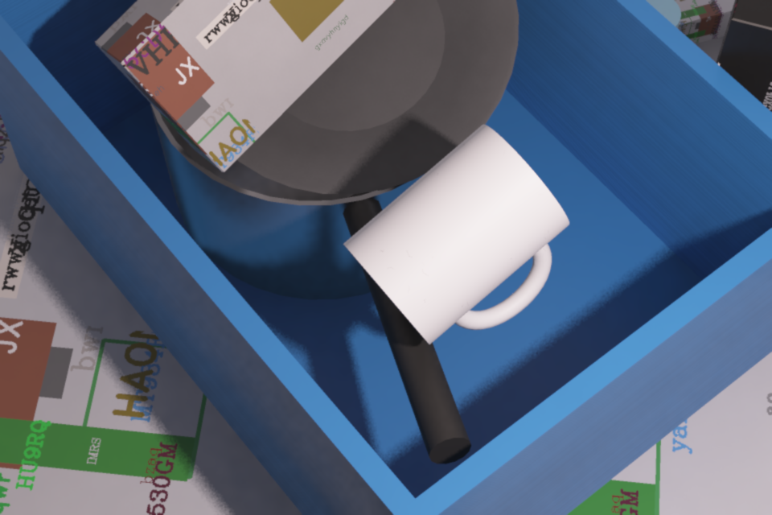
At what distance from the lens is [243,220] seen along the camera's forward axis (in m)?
0.903

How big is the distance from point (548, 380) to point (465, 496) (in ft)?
0.729

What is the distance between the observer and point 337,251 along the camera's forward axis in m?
0.919

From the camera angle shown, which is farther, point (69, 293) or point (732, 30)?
point (69, 293)

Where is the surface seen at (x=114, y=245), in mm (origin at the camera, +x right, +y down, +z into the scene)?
(-157, -7, 908)

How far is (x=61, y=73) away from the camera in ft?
3.154

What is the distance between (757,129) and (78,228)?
0.416m

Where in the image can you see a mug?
(462, 237)

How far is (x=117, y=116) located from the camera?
1.031m

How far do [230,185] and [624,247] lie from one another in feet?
0.871

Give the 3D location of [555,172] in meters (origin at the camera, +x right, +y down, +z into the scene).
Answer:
(0.110, -0.055, 1.019)

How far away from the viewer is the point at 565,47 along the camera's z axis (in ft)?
3.133

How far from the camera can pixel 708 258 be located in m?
0.958

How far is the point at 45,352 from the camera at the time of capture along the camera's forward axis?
957 millimetres

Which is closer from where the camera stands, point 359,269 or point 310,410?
point 310,410

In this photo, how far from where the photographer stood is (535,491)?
81.7 centimetres

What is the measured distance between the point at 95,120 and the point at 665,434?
16.26 inches

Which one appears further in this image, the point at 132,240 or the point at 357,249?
the point at 132,240
